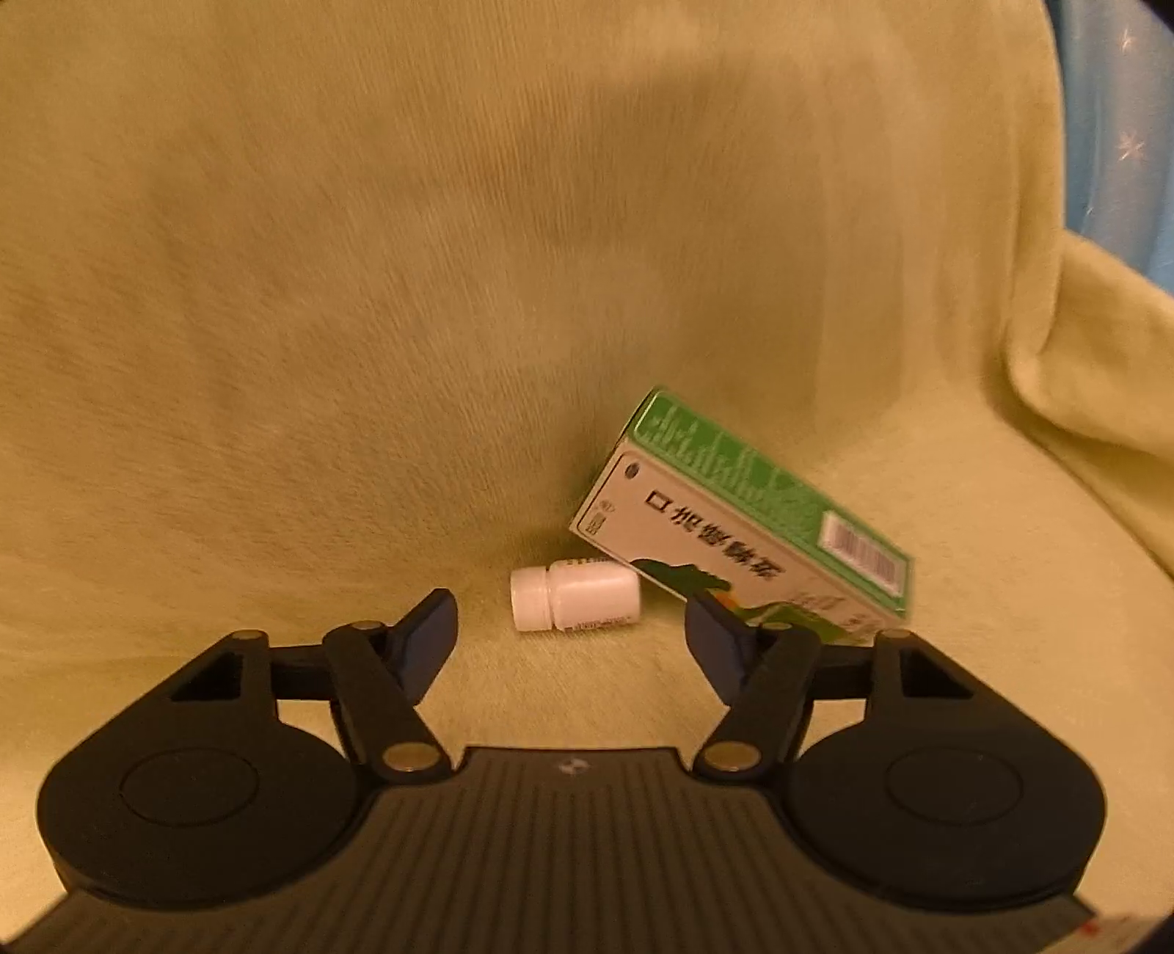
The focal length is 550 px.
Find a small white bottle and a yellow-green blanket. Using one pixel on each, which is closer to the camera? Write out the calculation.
Small white bottle: at (577, 599), depth ~ 19.1 cm
Yellow-green blanket: at (441, 293), depth ~ 12.2 cm
Comparison: 12.2 < 19.1
Closer: yellow-green blanket
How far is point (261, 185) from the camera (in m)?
0.084
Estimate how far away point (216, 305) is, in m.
0.092
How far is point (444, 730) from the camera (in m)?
0.169
